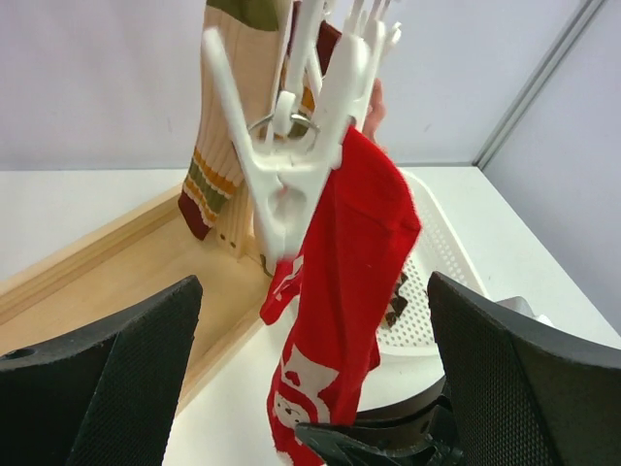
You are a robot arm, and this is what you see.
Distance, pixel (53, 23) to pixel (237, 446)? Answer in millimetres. Somewhere around 557mm.
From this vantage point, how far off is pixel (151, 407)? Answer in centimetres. About 10.5cm from the camera.
